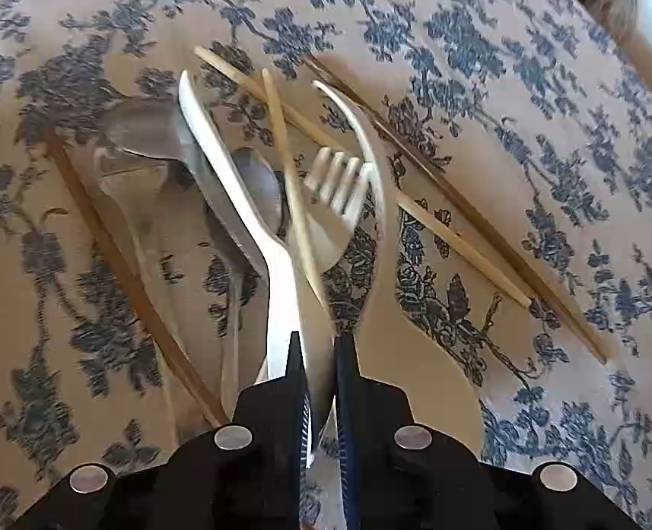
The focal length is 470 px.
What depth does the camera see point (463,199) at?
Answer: About 0.209 meters
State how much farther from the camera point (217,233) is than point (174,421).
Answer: About 0.030 meters
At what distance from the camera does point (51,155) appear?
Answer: About 0.167 meters
